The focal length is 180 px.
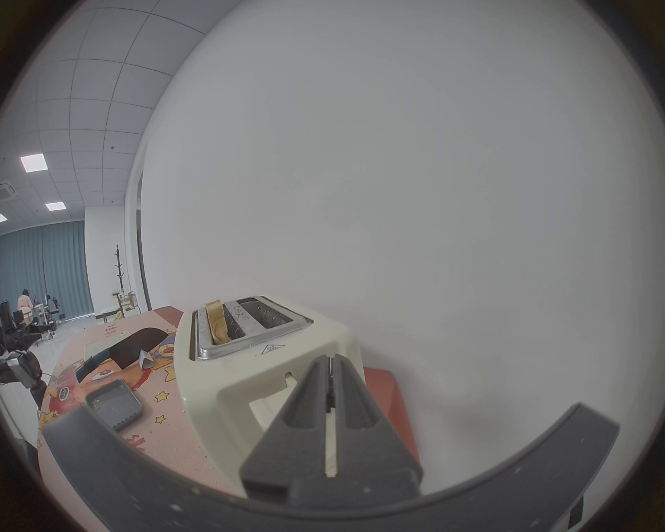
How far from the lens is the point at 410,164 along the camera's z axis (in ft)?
0.72

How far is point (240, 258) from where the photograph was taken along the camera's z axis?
41.5 cm

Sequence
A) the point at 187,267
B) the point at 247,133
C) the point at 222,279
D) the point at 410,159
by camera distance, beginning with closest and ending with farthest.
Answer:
the point at 410,159 < the point at 247,133 < the point at 222,279 < the point at 187,267

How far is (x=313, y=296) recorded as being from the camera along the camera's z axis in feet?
1.07

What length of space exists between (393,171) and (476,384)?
364 mm

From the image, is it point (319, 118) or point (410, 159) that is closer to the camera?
point (410, 159)

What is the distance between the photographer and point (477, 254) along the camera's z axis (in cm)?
19.7

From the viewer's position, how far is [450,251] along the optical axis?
214 mm

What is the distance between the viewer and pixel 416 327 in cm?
25.2

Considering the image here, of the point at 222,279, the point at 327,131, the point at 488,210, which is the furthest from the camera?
the point at 222,279

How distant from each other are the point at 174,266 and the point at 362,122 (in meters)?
0.97

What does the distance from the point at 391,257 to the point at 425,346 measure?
0.495 feet

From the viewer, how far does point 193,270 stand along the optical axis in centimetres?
58.2

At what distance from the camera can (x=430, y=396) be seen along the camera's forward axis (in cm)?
24.9

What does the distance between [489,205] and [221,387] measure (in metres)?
0.31

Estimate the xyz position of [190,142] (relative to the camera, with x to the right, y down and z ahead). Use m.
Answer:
(-0.576, -0.503, 0.524)

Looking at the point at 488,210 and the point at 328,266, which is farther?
the point at 328,266

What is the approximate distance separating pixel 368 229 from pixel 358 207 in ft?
0.12

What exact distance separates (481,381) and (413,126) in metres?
0.41

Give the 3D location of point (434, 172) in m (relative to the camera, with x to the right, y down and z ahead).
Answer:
(0.140, -0.126, 0.208)

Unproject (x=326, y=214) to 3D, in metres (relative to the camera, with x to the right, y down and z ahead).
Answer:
(-0.008, -0.084, 0.292)

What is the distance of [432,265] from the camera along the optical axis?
0.748 feet

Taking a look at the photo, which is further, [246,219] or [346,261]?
[246,219]
